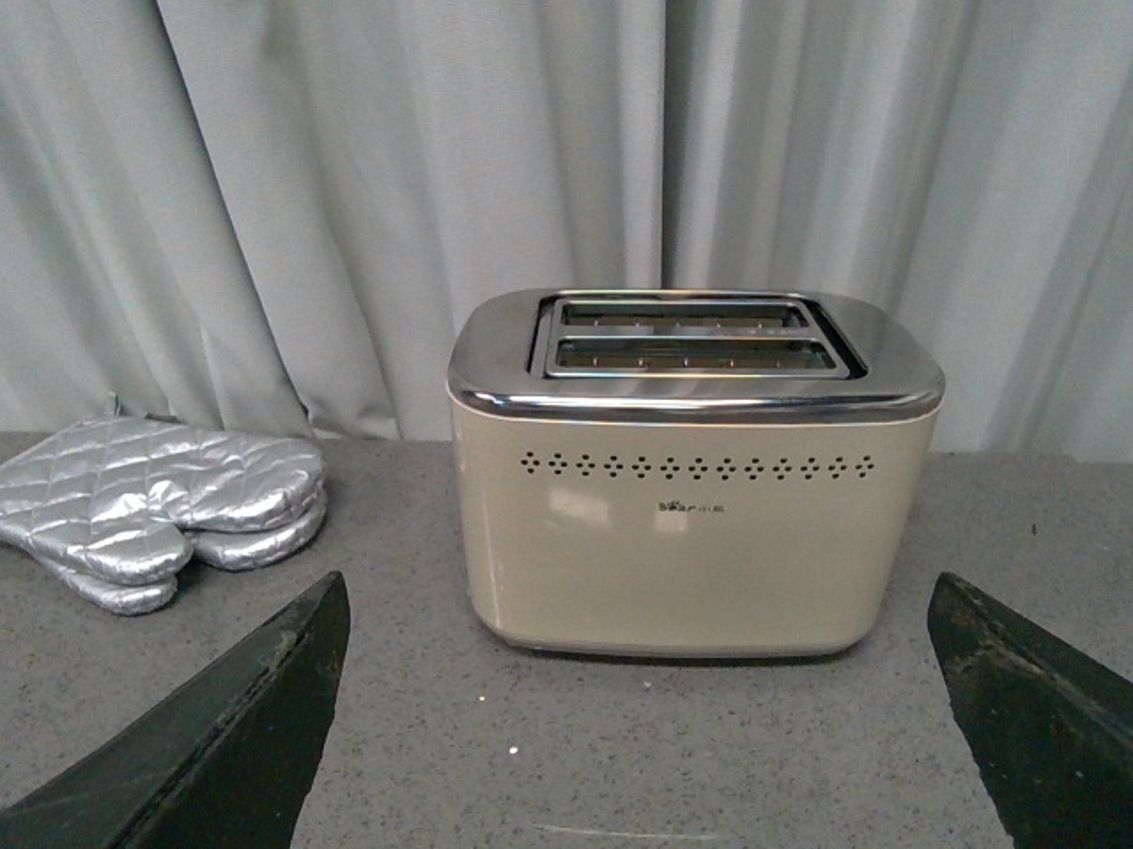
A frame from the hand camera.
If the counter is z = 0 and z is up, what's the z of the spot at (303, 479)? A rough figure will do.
5 centimeters

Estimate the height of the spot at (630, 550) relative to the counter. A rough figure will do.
9 centimeters

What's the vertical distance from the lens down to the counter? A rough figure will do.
33 centimeters

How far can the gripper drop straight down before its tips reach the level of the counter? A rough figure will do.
26 centimeters

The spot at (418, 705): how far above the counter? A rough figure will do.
0 centimeters

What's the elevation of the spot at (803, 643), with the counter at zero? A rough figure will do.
2 centimeters

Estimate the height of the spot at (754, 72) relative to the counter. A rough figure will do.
30 centimeters

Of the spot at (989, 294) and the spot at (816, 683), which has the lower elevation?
the spot at (816, 683)

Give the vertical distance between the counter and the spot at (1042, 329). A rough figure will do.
11 centimeters

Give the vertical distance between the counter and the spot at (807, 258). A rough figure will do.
16 centimeters

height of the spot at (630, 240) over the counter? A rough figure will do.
18 centimeters

